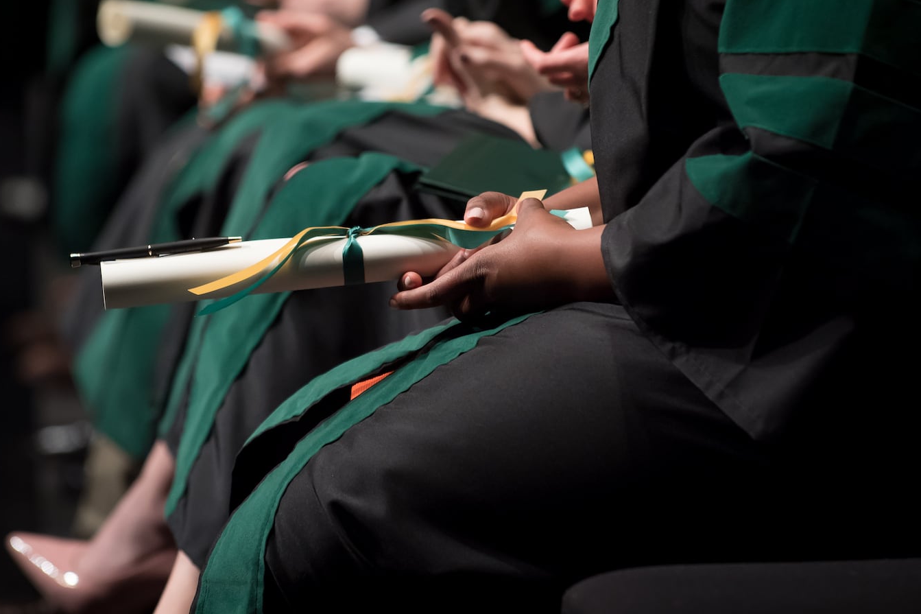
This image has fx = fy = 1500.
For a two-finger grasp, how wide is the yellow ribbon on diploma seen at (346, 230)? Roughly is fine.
Approximately 1 cm.
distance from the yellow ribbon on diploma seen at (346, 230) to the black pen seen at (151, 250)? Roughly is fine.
Looks like 15 cm.
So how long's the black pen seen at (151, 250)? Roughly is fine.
It's 13 cm long.
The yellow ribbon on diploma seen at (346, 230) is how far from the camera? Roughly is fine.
I'd estimate 119 cm.
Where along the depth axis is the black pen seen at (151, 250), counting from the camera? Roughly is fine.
Somewhere near 116 cm.
